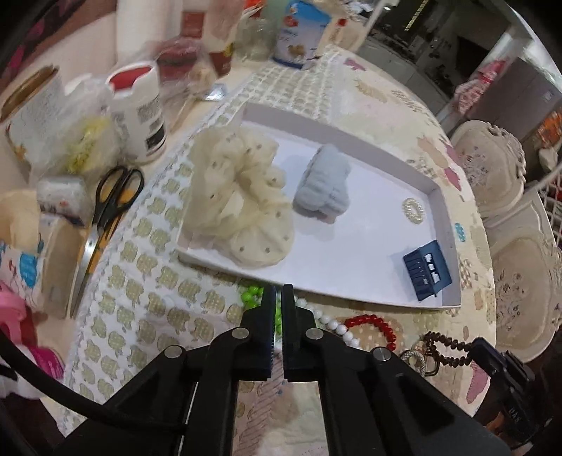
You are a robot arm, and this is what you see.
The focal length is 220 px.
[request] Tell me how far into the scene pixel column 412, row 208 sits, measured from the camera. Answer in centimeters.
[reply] It's 28.4 cm away.
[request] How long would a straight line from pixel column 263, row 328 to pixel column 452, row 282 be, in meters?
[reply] 0.291 m or so.
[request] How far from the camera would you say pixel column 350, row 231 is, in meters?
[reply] Around 0.232 m.
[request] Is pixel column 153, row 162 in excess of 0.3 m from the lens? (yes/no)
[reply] No.
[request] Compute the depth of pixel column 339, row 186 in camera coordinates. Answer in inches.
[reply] Estimated at 8.2 in.
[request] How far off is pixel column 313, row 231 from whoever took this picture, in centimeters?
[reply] Roughly 21.9 cm.
